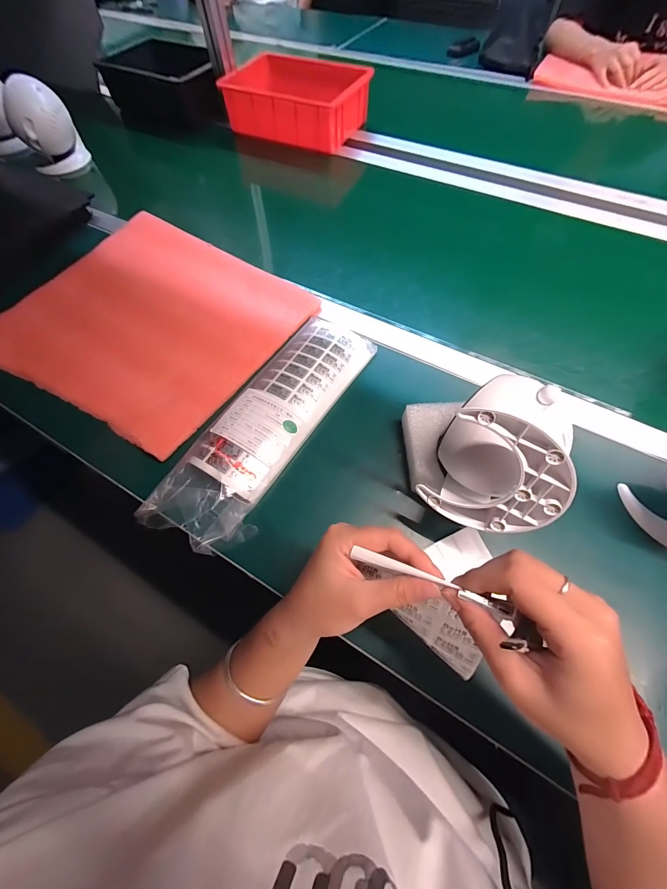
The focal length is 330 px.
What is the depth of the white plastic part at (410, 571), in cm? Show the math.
Opposite edges: (350, 552), (460, 589)
Physical span: about 7.7 cm
Apparent span = sqrt((460 - 350)^2 + (589 - 552)^2) = 116 px
Distance from the camera = focal length * physical span / apparent span = 330 * 7.7 / 116 = 21.9 cm
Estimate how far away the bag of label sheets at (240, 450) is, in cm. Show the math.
Opposite edges: (369, 341), (192, 548)
Physical span: about 34.1 cm
Apparent span = sqrt((369 - 192)^2 + (548 - 341)^2) = 272 px
Distance from the camera = focal length * physical span / apparent span = 330 * 34.1 / 272 = 41.4 cm
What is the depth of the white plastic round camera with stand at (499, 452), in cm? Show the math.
Opposite edges: (404, 448), (572, 448)
Physical span: about 15.2 cm
Apparent span = 572 - 404 = 168 px
Distance from the camera = focal length * physical span / apparent span = 330 * 15.2 / 168 = 29.9 cm
